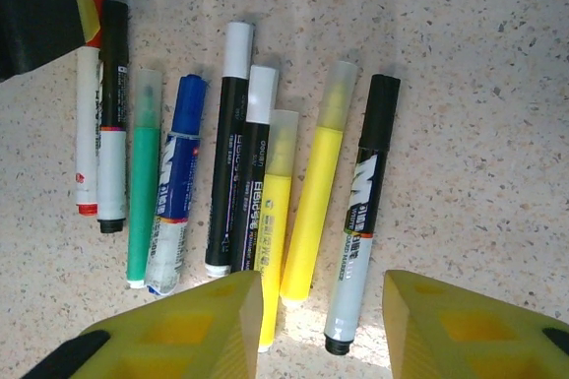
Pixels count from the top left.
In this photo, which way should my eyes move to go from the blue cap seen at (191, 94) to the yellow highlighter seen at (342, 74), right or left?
right
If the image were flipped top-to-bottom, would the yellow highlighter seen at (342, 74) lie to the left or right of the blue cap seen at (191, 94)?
right
